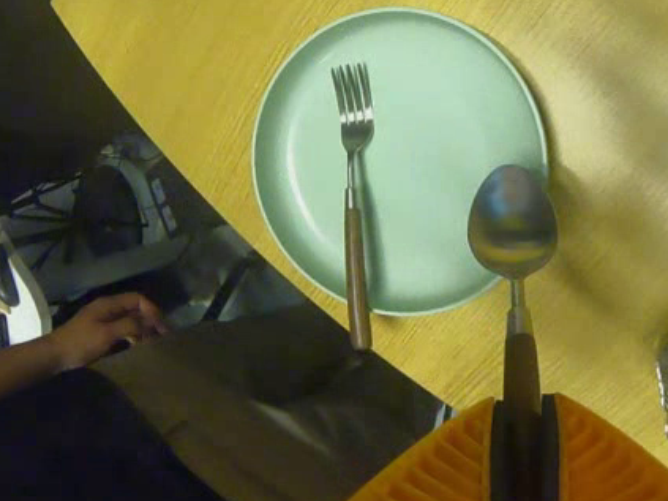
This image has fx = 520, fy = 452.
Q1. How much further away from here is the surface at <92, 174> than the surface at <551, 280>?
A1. The surface at <92, 174> sits deeper in the scene than the surface at <551, 280>, by 49.2 inches.

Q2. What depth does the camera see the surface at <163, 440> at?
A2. The z-distance from the camera to the surface at <163, 440> is 14.8 inches.

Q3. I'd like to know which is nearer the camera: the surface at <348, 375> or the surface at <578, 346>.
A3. Of the surface at <348, 375> and the surface at <578, 346>, nearest the camera position is the surface at <578, 346>.

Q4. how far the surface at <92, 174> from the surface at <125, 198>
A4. Taking depth into account, the surface at <92, 174> and the surface at <125, 198> are 5.8 inches apart.

